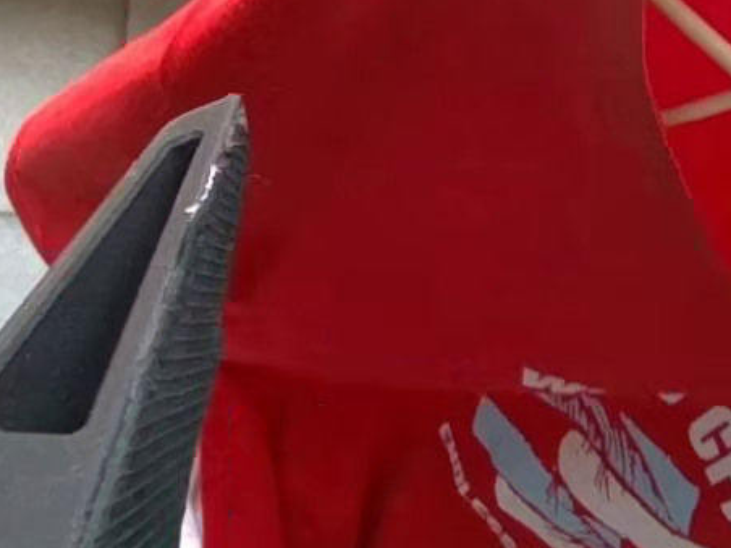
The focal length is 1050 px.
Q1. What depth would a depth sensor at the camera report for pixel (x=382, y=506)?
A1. 54.6 cm.

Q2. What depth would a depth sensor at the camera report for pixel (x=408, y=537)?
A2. 53.7 cm.

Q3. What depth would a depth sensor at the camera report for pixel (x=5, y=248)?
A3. 86.0 cm.

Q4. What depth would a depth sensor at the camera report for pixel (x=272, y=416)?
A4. 56.2 cm.

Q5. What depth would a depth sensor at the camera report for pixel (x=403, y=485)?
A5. 53.2 cm.

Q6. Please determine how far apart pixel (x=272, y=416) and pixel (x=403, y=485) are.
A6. 8.0 cm.

